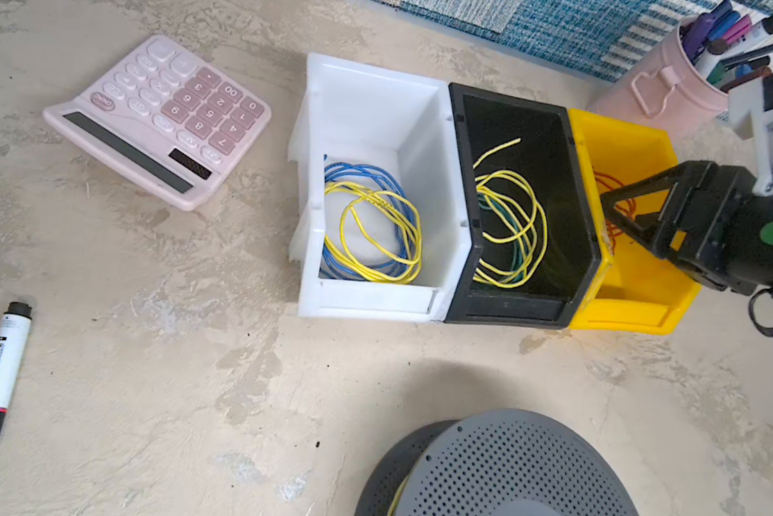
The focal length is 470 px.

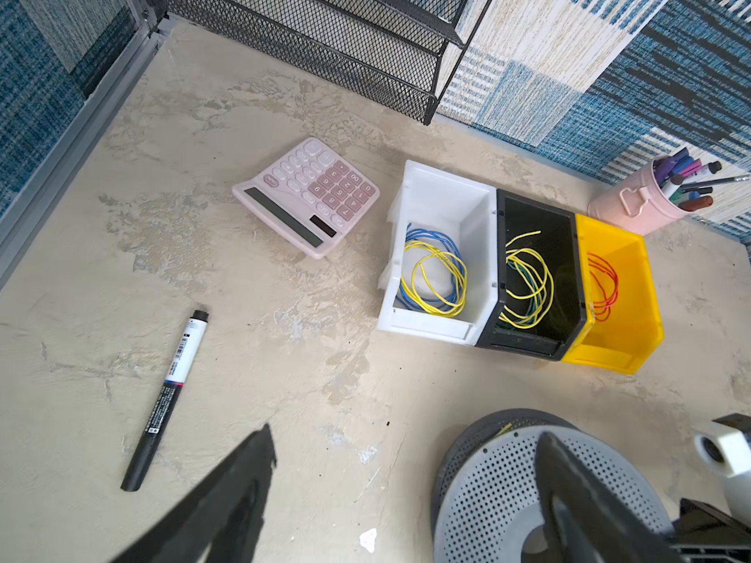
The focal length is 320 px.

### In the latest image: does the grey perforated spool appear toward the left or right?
right

